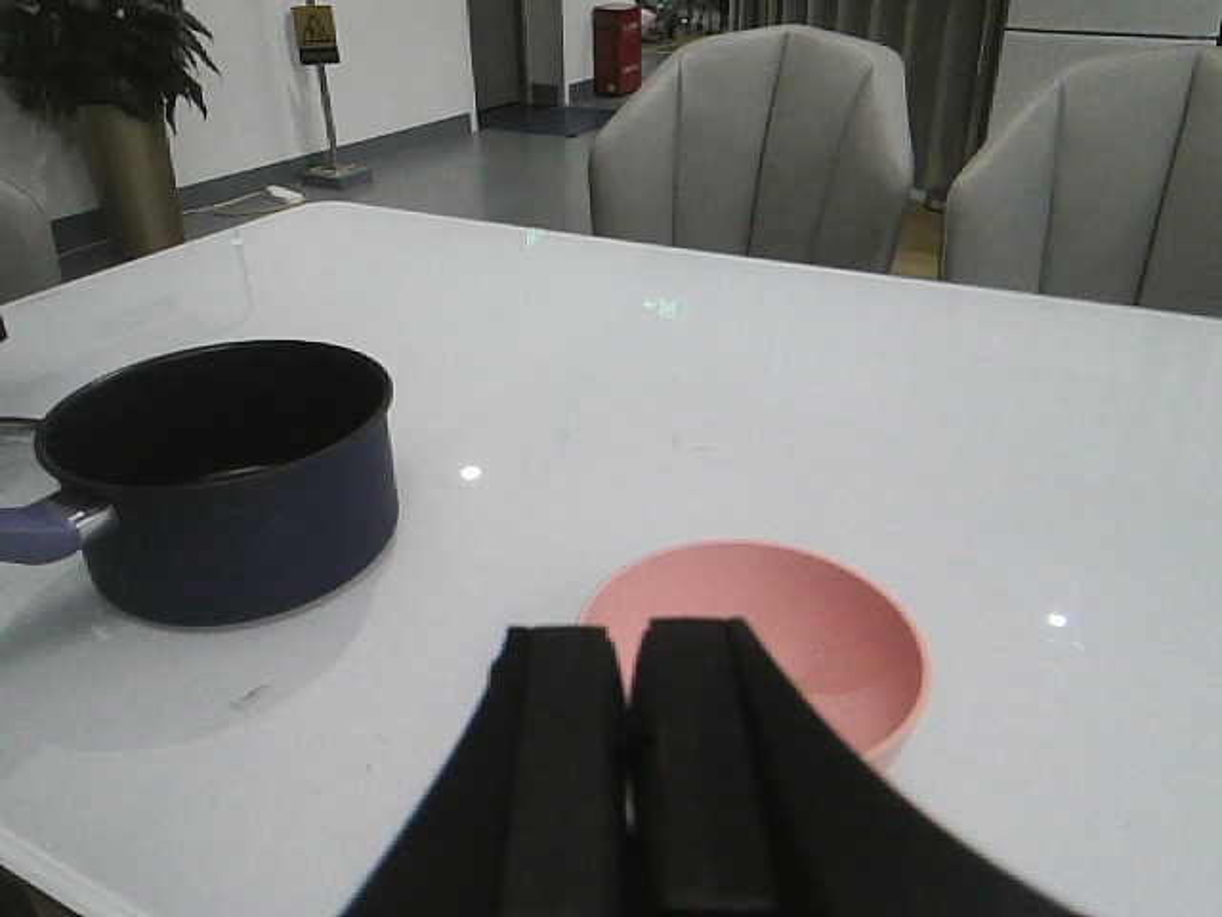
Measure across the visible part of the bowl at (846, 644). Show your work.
Real size ≈ 13.3 cm
Edge pixels: (600, 585), (926, 685)
Apparent size = √((926 − 600)² + (685 − 585)²) = 341 px
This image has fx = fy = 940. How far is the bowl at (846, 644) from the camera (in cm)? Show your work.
Distance from the camera = focal length × real size ÷ apparent size = 940 × 13.3 ÷ 341 = 36.7 cm
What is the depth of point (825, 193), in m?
1.347
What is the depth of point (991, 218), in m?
1.183
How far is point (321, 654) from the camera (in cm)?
44.6
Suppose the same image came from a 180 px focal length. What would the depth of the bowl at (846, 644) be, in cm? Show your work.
Distance from the camera = focal length × real size ÷ apparent size = 180 × 13.3 ÷ 341 = 7.0 cm
